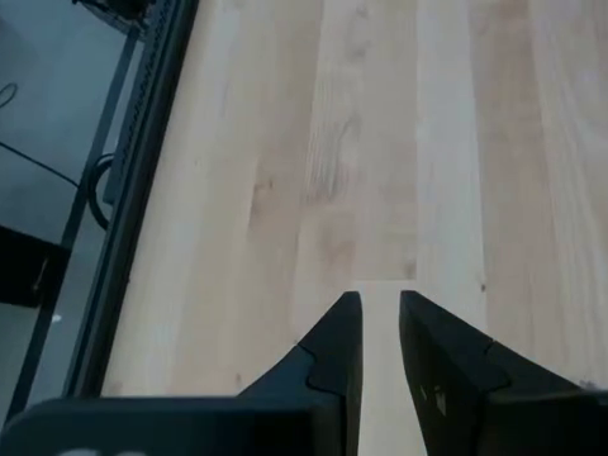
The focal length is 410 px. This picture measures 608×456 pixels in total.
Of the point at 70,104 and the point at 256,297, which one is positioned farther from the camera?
the point at 70,104

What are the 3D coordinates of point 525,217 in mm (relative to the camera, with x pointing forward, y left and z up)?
(278, -157, 8)

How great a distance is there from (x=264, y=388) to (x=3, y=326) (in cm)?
208.8

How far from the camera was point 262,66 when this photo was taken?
42.6 centimetres

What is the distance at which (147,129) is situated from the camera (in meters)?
0.43

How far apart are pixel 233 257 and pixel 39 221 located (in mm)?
1897

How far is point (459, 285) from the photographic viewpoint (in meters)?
0.28

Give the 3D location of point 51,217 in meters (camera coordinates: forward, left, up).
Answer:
(1.878, 1.098, 0.046)

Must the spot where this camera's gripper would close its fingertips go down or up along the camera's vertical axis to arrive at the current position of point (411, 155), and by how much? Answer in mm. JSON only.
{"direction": "up", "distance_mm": 80}

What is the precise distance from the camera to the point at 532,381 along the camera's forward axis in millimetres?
57

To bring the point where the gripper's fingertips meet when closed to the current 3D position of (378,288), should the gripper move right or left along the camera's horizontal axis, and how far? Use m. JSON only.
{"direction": "right", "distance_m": 0.035}

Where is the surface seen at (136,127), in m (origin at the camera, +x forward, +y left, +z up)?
(0.431, 0.169, 0.102)

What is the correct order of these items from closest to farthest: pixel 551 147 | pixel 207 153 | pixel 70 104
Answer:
pixel 551 147 → pixel 207 153 → pixel 70 104

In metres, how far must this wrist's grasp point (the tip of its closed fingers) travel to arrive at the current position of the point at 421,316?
0.02

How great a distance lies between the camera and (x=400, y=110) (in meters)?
0.35

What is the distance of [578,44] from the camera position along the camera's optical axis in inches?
12.19

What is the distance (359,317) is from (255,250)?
0.873 ft

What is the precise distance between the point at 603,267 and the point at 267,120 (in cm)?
30.0

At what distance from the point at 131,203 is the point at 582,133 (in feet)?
1.27

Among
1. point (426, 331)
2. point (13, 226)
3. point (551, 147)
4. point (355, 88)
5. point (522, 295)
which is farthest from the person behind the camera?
point (13, 226)

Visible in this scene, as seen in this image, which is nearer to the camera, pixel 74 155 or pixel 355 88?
pixel 355 88

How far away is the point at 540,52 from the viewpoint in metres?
0.32

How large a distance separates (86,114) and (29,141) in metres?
0.34

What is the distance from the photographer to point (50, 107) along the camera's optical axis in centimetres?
218.9

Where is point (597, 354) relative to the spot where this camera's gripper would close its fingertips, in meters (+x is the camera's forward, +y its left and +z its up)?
(0.126, -0.160, -0.057)

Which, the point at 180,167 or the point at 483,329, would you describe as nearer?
the point at 483,329

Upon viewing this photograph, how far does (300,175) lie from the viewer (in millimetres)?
359
